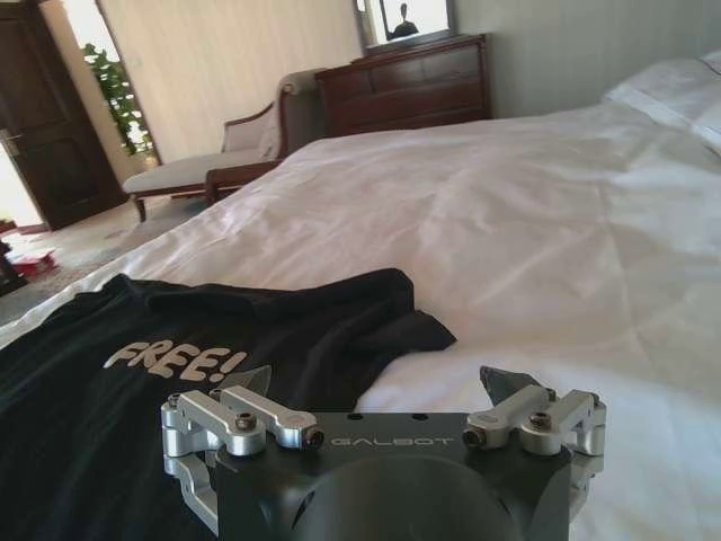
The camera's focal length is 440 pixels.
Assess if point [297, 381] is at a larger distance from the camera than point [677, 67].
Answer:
No
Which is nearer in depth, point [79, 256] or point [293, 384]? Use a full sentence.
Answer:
Point [79, 256] and point [293, 384] differ in depth, and the closer of them is point [293, 384].
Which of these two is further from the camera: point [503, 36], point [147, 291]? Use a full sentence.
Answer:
Of the pair point [503, 36] and point [147, 291], the one farther out is point [503, 36].
